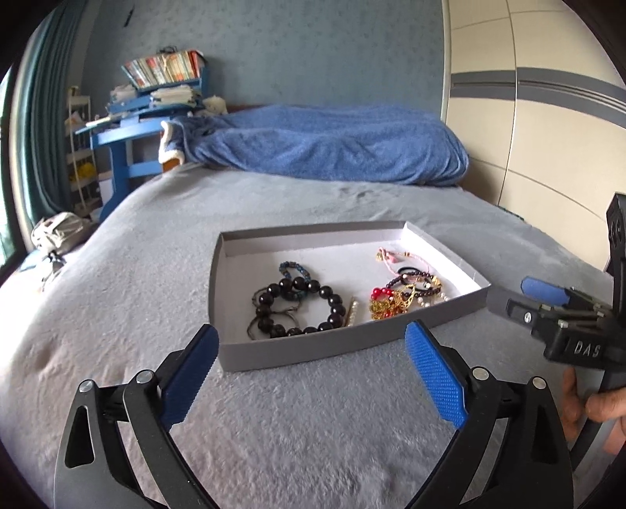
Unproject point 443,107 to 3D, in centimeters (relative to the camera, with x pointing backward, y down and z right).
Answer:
(-159.8, -134.6, 115.5)

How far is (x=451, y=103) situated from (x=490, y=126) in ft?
1.789

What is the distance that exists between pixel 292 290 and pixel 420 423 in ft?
0.577

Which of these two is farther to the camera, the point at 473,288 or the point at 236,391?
the point at 473,288

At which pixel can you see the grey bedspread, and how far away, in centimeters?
(313, 423), 13.5 centimeters

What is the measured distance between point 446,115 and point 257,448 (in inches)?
93.92

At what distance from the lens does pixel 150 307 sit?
0.211 m

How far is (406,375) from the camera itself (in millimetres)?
170

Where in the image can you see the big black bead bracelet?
[297,305]

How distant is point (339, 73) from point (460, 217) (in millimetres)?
1511

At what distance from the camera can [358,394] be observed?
0.513ft

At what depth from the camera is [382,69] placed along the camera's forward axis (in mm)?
1406

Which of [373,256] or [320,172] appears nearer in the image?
[373,256]

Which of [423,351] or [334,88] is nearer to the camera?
[423,351]

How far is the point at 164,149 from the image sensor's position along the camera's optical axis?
0.764 meters

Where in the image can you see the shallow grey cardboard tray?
(305, 349)

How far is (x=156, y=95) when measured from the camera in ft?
2.701

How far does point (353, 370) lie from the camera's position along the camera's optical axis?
17.5 cm

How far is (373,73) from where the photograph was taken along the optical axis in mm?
1422

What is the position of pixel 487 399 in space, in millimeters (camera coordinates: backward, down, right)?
(-50, 44, 54)
